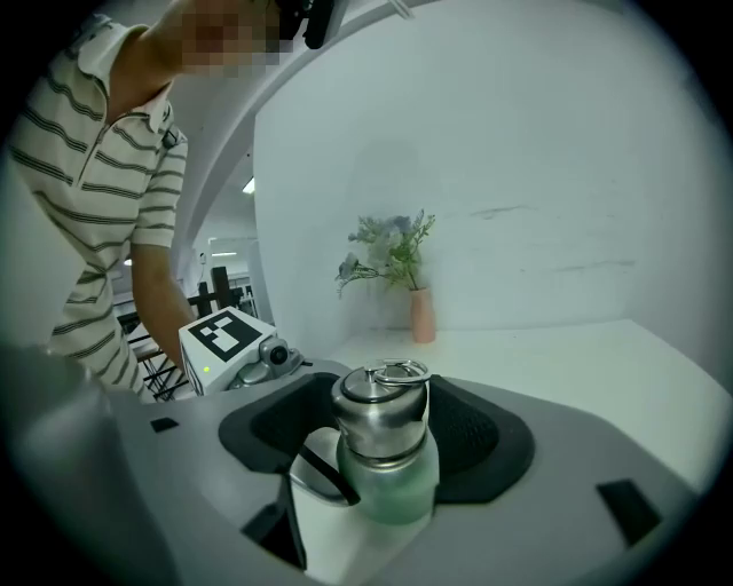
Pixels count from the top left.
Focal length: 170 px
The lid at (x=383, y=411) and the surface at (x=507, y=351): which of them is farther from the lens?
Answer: The surface at (x=507, y=351).
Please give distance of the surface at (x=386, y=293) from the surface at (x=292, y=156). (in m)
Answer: 0.699 meters.
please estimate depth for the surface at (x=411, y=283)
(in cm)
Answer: 38.8 centimeters.
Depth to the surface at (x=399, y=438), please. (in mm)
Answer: 72 millimeters.
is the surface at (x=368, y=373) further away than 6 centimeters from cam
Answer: Yes.
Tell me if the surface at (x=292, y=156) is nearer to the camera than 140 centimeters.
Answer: Yes.
